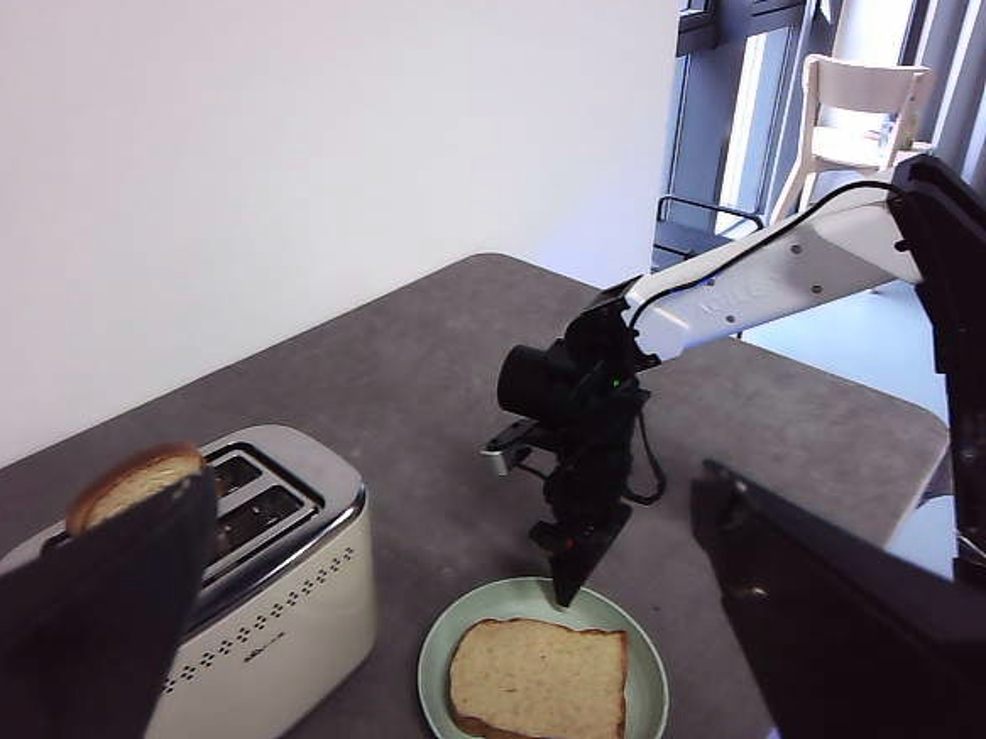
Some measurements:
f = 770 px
Query: Figure out whether the toaster @ 261,604 lies left or right of the hand.
Options: left | right
Result: left
